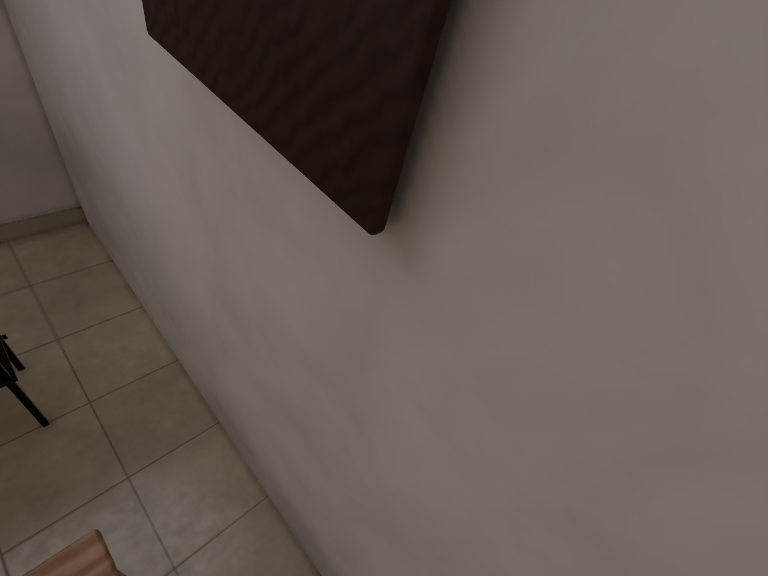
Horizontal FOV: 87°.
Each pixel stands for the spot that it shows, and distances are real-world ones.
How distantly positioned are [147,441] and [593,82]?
2508 millimetres

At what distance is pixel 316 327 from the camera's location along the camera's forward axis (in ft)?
2.979

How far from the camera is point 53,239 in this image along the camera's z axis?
2.887 meters

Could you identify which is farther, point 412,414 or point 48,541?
point 48,541

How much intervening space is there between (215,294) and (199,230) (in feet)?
0.799

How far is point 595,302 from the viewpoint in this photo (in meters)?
0.413

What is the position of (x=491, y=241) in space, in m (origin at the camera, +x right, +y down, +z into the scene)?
(0.126, -0.055, 0.476)

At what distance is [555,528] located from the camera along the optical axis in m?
0.592

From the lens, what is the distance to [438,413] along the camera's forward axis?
0.693 m

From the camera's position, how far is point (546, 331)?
1.541 ft

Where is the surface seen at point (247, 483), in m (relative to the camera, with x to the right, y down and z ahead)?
(-0.715, 1.024, 2.123)

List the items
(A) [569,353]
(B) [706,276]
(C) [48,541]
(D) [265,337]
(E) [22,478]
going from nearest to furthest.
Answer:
(B) [706,276]
(A) [569,353]
(D) [265,337]
(C) [48,541]
(E) [22,478]

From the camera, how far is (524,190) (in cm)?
42.1

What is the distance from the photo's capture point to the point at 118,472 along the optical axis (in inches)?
79.75

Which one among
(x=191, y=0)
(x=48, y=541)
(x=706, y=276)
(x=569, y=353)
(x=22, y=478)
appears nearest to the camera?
(x=706, y=276)

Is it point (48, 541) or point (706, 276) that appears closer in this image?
point (706, 276)

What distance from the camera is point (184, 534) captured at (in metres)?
1.918

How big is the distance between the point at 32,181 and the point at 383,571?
3.144 metres

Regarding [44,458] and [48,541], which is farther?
[44,458]

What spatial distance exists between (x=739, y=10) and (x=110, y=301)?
314.6 centimetres

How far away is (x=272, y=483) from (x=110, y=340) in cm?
141.1

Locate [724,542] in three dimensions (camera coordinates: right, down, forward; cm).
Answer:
(34.7, 25.9, 41.3)

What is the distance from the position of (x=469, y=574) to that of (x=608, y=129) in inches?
34.70
